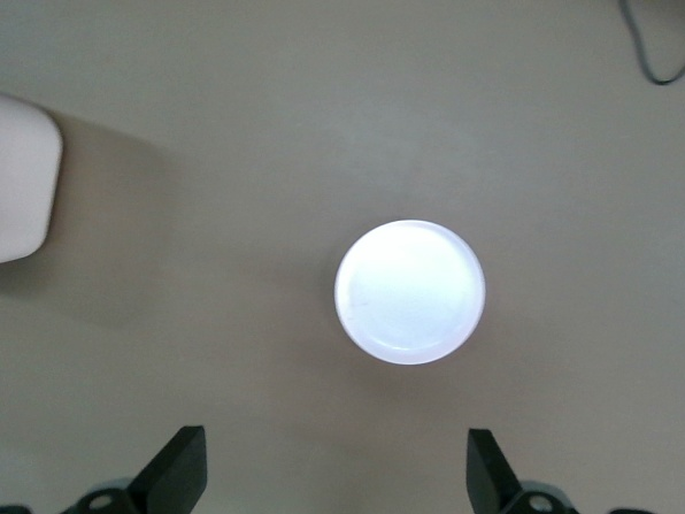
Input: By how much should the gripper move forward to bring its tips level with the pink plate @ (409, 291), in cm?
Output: 40.7 cm.
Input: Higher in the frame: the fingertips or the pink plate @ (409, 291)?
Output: The pink plate @ (409, 291).
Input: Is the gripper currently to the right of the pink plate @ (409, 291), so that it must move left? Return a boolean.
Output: False
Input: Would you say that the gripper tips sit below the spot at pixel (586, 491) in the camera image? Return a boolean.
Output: False.
